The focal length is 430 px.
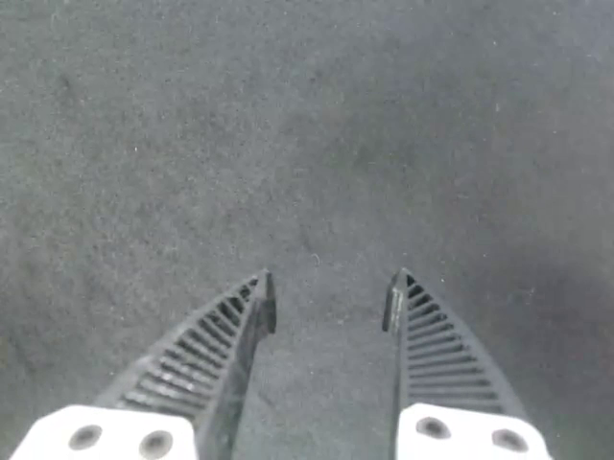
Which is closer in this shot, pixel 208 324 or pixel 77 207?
pixel 208 324

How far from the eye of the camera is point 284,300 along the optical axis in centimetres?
20.1

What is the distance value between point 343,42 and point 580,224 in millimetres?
131

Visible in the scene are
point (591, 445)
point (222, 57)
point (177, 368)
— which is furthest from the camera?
point (222, 57)

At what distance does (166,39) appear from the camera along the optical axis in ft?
0.720

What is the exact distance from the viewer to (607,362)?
0.177m

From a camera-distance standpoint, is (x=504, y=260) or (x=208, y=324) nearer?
(x=208, y=324)

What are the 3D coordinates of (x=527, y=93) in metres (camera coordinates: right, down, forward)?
(0.097, -0.056, 0.189)

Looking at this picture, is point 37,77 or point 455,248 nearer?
point 455,248

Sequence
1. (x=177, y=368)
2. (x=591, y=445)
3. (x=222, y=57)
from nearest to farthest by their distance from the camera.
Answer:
(x=177, y=368)
(x=591, y=445)
(x=222, y=57)

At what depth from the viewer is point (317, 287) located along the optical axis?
7.83 inches

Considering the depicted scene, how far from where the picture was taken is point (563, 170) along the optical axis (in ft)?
0.605

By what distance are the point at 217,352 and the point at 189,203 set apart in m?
0.124

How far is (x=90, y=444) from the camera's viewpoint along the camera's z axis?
74mm

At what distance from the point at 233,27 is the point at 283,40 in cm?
2.6

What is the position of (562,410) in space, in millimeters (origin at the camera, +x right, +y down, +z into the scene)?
(107, 77, 179)

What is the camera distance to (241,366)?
104 millimetres

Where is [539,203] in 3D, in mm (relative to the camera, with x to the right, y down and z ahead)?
(101, -8, 185)

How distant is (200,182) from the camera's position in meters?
0.212

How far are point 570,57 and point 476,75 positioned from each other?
3.9cm

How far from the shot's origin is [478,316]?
0.187 m

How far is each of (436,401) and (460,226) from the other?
119 mm

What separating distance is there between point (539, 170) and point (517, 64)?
47 mm
